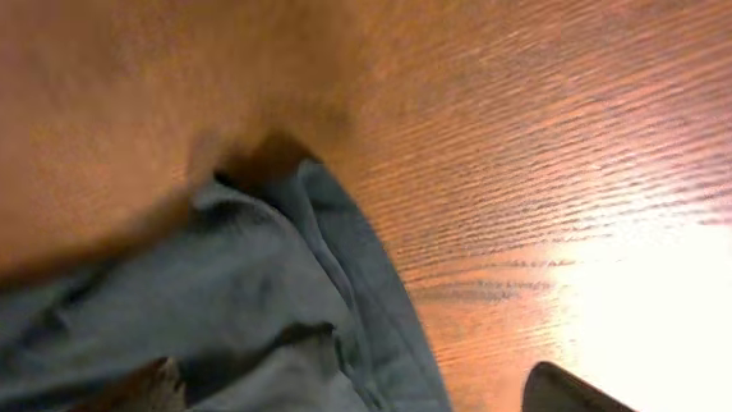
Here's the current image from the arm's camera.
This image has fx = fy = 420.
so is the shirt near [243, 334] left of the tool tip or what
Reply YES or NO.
YES.
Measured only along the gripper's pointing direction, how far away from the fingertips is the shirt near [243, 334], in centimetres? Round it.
Approx. 9cm.
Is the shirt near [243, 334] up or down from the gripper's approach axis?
Down.
